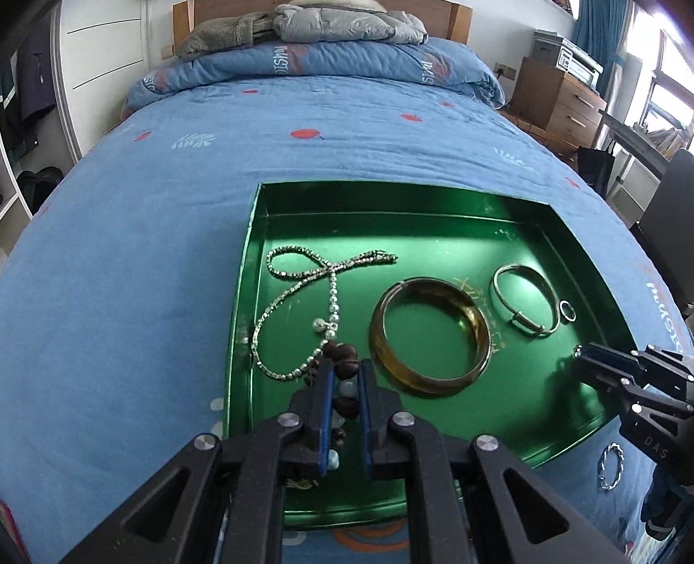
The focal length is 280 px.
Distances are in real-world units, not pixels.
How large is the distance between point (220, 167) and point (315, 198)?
0.515 ft

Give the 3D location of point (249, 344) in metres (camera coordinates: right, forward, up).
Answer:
(-0.054, 0.142, -0.034)

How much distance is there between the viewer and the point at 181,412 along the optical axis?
11.8cm

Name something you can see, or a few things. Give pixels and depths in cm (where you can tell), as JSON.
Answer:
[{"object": "chain necklace", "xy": [299, 287]}, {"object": "green tray", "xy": [439, 203], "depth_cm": 23.0}, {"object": "brown bangle", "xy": [429, 335]}, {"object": "blue bedspread", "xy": [305, 141], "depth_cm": 33.3}, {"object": "beaded bracelet", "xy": [342, 350]}, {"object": "plain ring", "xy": [567, 311]}]

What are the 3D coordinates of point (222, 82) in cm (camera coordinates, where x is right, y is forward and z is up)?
(-44.6, 71.8, 72.5)

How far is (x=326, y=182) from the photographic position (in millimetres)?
205

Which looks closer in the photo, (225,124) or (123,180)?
(123,180)

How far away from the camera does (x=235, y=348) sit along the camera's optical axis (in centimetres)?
11.8

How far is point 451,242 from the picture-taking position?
218mm

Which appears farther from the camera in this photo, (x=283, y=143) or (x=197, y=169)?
(x=283, y=143)

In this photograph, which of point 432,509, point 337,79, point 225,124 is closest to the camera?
point 432,509

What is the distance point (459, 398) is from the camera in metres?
0.137

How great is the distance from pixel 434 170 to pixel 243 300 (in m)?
0.282

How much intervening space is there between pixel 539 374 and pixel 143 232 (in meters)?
0.351

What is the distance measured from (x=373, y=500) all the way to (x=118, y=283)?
0.780 ft

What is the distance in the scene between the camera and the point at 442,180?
0.986 ft

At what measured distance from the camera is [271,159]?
292mm

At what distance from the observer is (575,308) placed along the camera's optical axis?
18.7 cm
